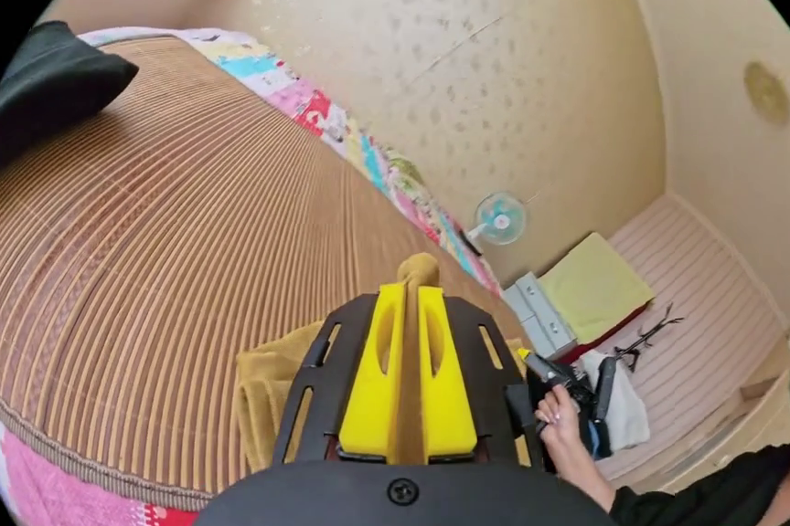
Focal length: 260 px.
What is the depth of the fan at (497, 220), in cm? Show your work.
Actual size ~ 39.8 cm
Endpoints: (476, 212), (523, 230)
Size in the image = sqrt((523 - 476)**2 + (230 - 212)**2) = 50 px
Depth = focal length * actual size / size in the image = 260 * 39.8 / 50 = 207.0 cm
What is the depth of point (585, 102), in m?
1.572
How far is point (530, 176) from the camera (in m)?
2.053
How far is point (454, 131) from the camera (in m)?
1.645
